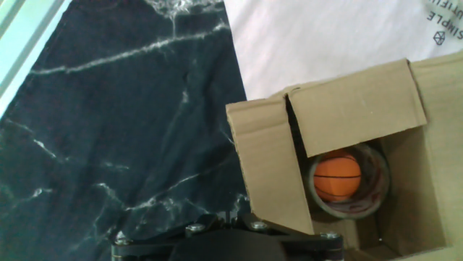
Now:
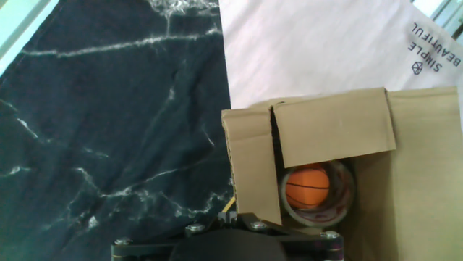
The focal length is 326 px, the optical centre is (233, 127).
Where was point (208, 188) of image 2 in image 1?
[234, 190]
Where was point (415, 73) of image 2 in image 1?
[438, 44]
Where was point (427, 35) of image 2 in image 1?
[446, 2]
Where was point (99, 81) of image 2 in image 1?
[111, 92]
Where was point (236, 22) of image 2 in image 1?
[242, 15]
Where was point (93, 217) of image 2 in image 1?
[120, 232]
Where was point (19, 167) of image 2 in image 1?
[41, 189]
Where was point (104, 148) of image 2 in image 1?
[123, 160]
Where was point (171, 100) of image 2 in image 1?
[186, 103]
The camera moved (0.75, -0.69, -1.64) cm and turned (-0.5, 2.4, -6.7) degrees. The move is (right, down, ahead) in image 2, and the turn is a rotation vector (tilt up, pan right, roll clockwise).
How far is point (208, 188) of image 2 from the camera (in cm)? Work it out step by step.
Same point in image 1: (234, 190)
Lens distortion: small
Without the rotation = (234, 190) rotated by (0.5, -2.4, 6.7) degrees = (213, 186)
Disparity in x = 213 - 208 = 5 px, too small to triangulate
Estimated depth ≈ 43.4 cm
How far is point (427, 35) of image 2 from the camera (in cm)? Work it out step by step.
Same point in image 1: (446, 2)
Lens distortion: small
Without the rotation = (446, 2) rotated by (0.5, -2.4, 6.7) degrees = (440, 26)
Disparity in x = 440 - 427 = 13 px
Pixels from centre = 440 - 233 = 207 px
Depth = (focal length × move right - pixels from centre × move ahead) / disparity = (326 × 0.75 - 207 × (-1.64)) / 13 = (244.5 - (-339.48)) / 13 = 583.98 / 13 = 44.9 cm
